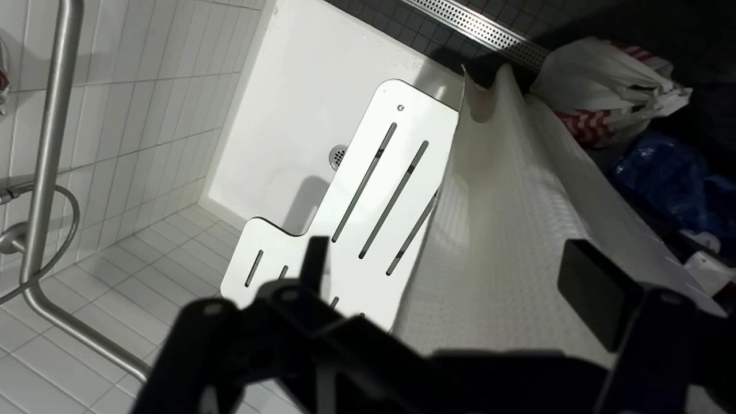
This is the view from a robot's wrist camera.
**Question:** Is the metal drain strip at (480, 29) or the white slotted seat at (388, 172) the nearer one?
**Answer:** The white slotted seat.

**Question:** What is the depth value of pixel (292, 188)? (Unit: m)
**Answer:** 1.736 meters.

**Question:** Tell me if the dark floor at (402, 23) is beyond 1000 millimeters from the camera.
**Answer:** Yes.

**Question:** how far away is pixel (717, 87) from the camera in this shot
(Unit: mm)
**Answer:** 1238 millimeters.

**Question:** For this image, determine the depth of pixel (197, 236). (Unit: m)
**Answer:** 1.593 meters.

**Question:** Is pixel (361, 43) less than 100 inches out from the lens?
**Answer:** Yes.

